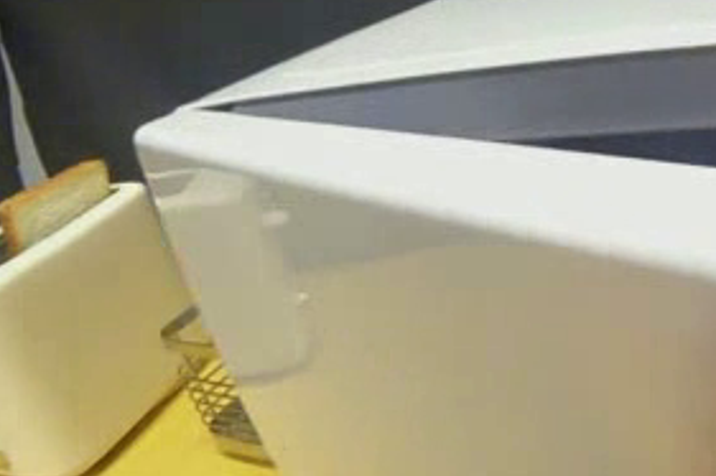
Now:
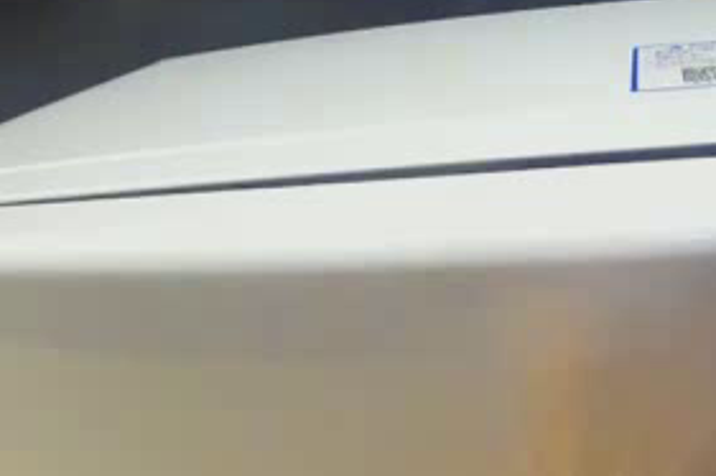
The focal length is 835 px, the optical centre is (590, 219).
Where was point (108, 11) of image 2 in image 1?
out of view
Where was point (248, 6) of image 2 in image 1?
out of view
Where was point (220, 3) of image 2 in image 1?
out of view
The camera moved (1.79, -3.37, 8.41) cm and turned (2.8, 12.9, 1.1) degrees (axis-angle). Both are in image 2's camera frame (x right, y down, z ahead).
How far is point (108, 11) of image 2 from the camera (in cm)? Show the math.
Same point in image 1: out of view, so can't triangulate
Depth by eye ≈ 52.4 cm
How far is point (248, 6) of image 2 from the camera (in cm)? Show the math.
Same point in image 1: out of view, so can't triangulate
Depth by eye ≈ 51.2 cm
